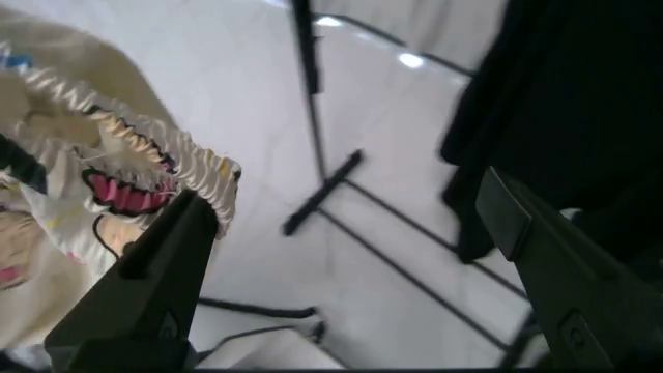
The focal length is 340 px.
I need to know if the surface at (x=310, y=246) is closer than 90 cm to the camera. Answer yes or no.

No

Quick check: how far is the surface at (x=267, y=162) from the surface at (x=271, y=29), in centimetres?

Roughly 78.4 cm

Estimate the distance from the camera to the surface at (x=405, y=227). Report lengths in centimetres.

Roughly 108.1 cm

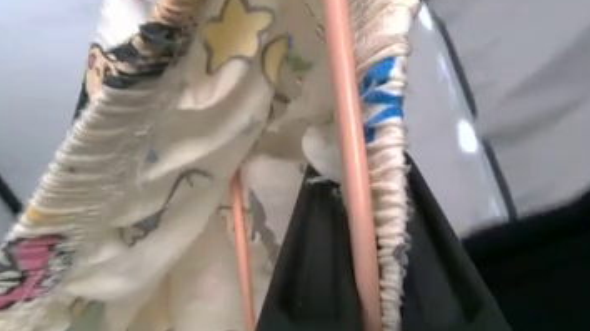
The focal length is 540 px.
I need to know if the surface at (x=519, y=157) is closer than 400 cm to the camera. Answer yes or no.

Yes

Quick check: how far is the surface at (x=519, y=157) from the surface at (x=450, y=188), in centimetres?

Roughly 23.4 cm

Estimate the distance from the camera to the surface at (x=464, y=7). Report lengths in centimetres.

Roughly 171.8 cm

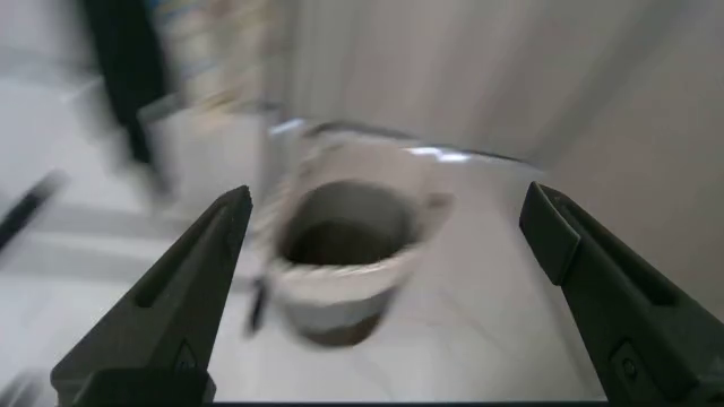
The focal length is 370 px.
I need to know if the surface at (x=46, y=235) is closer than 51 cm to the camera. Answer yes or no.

No

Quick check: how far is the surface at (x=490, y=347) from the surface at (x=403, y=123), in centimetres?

Roughly 102.1 cm

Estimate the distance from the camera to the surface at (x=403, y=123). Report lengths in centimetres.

Roughly 170.5 cm

